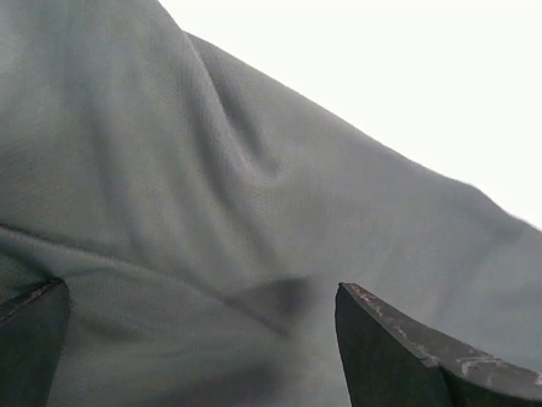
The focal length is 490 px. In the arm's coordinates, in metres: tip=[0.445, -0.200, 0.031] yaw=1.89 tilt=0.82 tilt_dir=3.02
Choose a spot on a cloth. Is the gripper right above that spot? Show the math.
Cloth: at (40, 131)
Where the gripper would land: (187, 286)
Error right in the picture ≈ -0.043 m
Error up in the picture ≈ 0.048 m
Picture right, in the arm's axes = (cos(yaw), sin(yaw)) = (cos(1.89), sin(1.89)) = (-0.314, 0.949)
Picture up, in the arm's axes = (-sin(yaw), cos(yaw)) = (-0.949, -0.314)
Move = error right × picture right + error up × picture up = -0.043 × (-0.314, 0.949) + 0.048 × (-0.949, -0.314) = (-0.032, -0.056) m
Target = tip + move = (0.445, -0.200) + (-0.032, -0.056) = (0.413, -0.256) m
Length of the move = √((-0.032)² + (-0.056)²) = 0.064 m
Lined up (within 0.02 m)? 0.064 ≥ 0.02, so no
